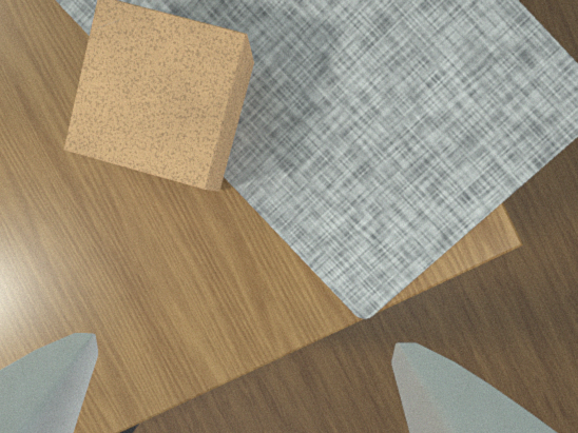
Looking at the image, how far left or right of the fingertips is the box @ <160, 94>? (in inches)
left 1.9 in
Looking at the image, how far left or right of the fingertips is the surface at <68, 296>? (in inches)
left 5.0 in
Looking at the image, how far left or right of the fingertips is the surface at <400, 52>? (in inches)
right 3.6 in
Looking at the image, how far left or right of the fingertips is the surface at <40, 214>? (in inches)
left 5.7 in
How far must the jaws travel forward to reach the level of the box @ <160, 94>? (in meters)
0.167 m
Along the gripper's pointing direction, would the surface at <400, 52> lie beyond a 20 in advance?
no
